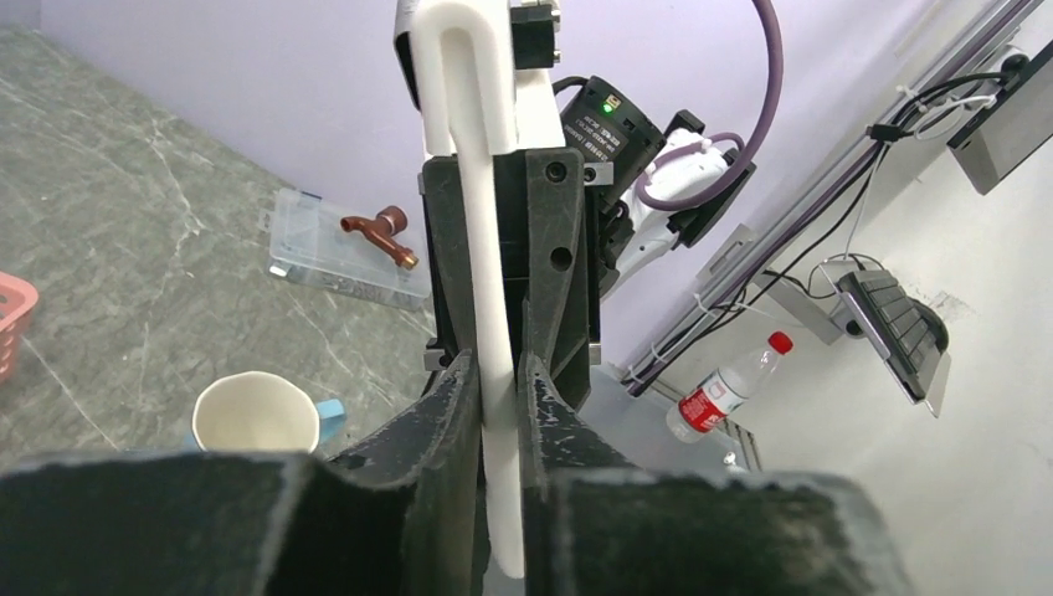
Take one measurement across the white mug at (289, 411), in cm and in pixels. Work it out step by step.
Real span ≈ 10.4 cm
Opposite edges: (194, 410), (344, 412)
Apparent span = √((344 - 194)² + (412 - 410)²) = 150 px
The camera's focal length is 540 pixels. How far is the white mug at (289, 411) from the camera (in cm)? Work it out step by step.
Depth = focal length × real span / apparent span = 540 × 10.4 / 150 = 37.4 cm
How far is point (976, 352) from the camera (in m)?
1.01
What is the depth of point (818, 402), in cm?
109.2
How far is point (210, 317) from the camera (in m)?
0.54
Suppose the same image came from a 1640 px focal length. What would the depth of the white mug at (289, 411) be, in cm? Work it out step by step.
Depth = focal length × real span / apparent span = 1640 × 10.4 / 150 = 113.7 cm
